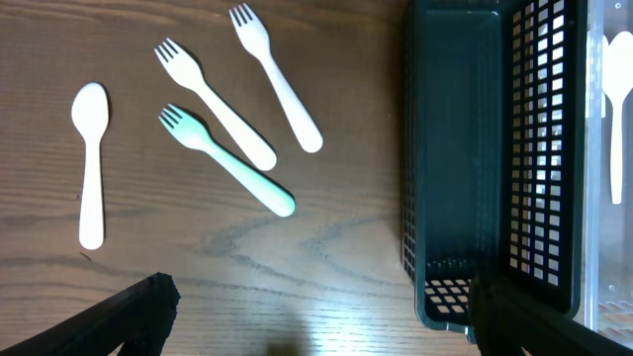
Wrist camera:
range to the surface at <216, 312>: 32 cm
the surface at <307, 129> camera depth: 31 cm
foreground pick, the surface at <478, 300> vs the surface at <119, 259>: the surface at <478, 300>
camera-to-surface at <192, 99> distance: 31 cm
